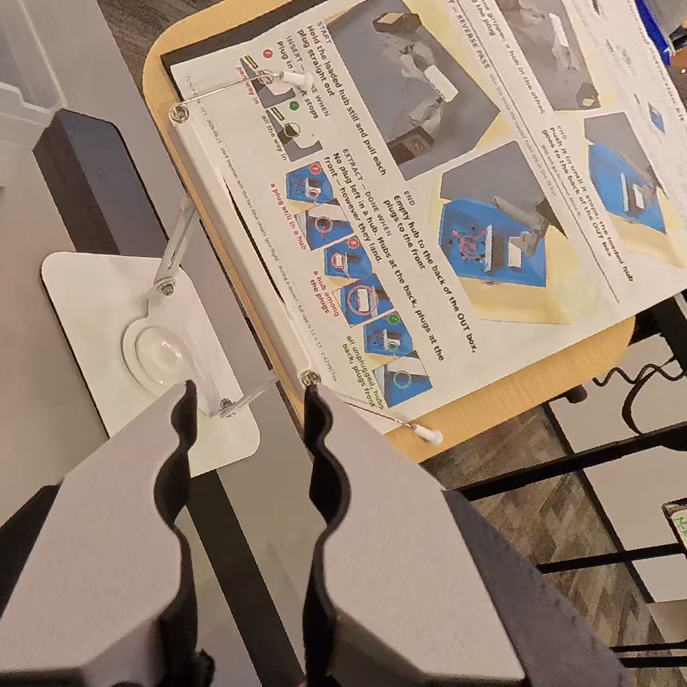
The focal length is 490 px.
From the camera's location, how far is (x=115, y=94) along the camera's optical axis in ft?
1.95

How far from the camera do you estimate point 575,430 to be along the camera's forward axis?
4269mm

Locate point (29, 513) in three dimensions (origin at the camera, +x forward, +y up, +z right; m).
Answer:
(0.073, -0.029, -0.055)

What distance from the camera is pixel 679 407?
382.3 cm

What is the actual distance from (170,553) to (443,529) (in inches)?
1.85

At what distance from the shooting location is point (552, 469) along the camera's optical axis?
1.78m

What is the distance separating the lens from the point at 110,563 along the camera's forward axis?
6.6 cm

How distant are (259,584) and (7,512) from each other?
22.3 centimetres

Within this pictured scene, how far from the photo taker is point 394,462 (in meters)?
0.10

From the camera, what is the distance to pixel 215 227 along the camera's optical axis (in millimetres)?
334

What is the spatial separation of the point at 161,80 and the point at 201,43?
36mm

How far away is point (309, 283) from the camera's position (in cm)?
33.0

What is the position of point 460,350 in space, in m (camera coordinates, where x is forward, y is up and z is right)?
(0.338, -0.009, 0.071)

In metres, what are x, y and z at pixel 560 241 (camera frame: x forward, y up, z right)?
(0.372, 0.060, 0.135)

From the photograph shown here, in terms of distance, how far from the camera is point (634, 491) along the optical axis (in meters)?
4.09
